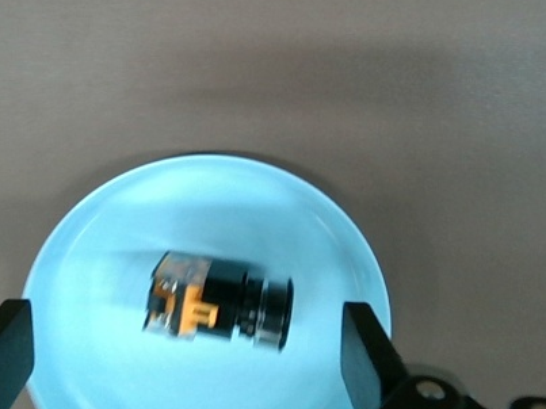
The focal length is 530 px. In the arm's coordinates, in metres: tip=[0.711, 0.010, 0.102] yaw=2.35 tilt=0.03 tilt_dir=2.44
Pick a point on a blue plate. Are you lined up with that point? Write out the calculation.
Blue plate: pixel (114, 383)
Going straight down, the gripper lands at: (194, 236)
Error right in the picture ≈ -0.044 m
Error up in the picture ≈ -0.080 m
Picture right, in the arm's axes = (cos(yaw), sin(yaw)) = (cos(2.35), sin(2.35)) = (-0.703, 0.711)
Picture up, in the arm's axes = (-sin(yaw), cos(yaw)) = (-0.711, -0.703)
Move = error right * picture right + error up * picture up = -0.044 * (-0.703, 0.711) + (-0.080) * (-0.711, -0.703) = (0.088, 0.025) m
Goal = tip + move = (0.711, 0.010) + (0.088, 0.025) = (0.799, 0.035) m
Distance to move = sqrt(0.088^2 + 0.025^2) = 0.091 m
Lined up (within 0.02 m)? 0.091 >= 0.02, so no
